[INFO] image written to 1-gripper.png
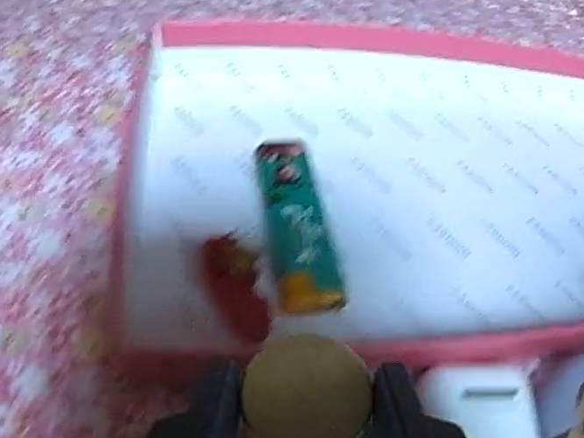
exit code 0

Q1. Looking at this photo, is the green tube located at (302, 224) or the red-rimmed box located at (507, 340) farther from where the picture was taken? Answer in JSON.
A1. {"result": "green tube"}

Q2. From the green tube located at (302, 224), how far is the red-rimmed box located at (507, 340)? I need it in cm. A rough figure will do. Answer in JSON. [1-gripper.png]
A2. {"result_cm": 9}

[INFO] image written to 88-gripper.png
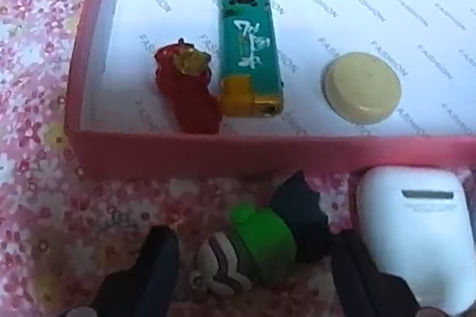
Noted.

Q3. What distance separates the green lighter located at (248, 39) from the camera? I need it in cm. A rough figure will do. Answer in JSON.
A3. {"result_cm": 17}

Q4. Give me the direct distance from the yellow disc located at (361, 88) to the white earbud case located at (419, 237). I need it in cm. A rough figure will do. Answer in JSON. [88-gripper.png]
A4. {"result_cm": 6}

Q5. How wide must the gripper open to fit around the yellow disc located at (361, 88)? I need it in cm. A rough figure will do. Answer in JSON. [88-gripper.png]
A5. {"result_cm": 3}

